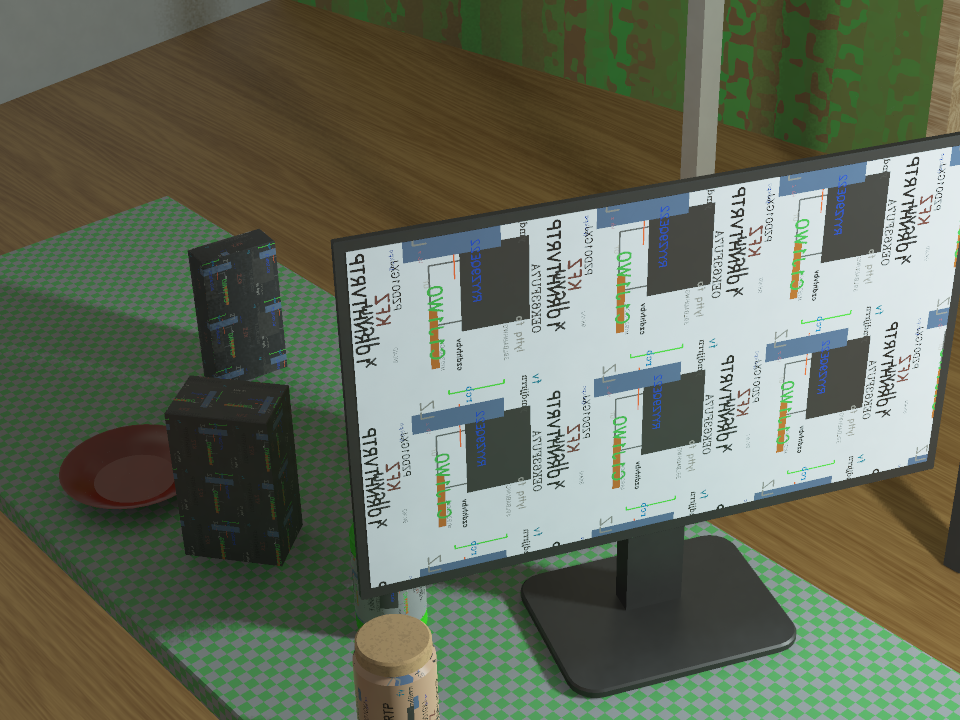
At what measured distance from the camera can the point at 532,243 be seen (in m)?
1.27

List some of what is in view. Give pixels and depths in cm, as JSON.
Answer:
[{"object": "plate", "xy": [120, 468], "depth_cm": 173.2}, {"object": "monitor", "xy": [645, 390], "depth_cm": 137.5}]

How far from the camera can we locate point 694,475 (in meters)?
1.44

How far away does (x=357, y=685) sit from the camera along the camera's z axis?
4.276 feet

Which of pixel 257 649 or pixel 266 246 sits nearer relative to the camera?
pixel 257 649

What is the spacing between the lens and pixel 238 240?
181.9 cm

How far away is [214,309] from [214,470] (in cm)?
31.3

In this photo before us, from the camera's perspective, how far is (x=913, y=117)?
4186 mm

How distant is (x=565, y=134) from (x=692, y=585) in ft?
10.23

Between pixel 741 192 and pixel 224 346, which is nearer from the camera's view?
pixel 741 192

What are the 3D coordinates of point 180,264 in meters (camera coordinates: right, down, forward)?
(-0.387, -0.124, 2.122)

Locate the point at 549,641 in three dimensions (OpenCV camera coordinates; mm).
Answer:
(63, 254, 1479)

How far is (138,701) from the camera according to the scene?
2682 millimetres

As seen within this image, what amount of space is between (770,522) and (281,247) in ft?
5.00

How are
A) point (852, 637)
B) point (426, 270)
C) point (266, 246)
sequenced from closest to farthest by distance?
point (426, 270) < point (852, 637) < point (266, 246)

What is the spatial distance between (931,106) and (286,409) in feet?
7.43

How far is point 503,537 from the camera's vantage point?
1.41m

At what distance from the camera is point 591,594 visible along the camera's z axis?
1.53m
